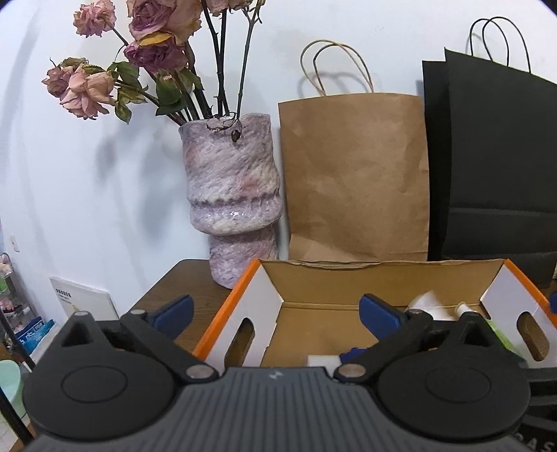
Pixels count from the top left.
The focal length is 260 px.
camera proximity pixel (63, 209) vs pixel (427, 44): pixel (427, 44)
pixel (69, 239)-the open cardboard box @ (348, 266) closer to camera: open cardboard box @ (348, 266)
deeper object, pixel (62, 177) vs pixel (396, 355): pixel (62, 177)
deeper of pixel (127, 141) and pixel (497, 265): pixel (127, 141)
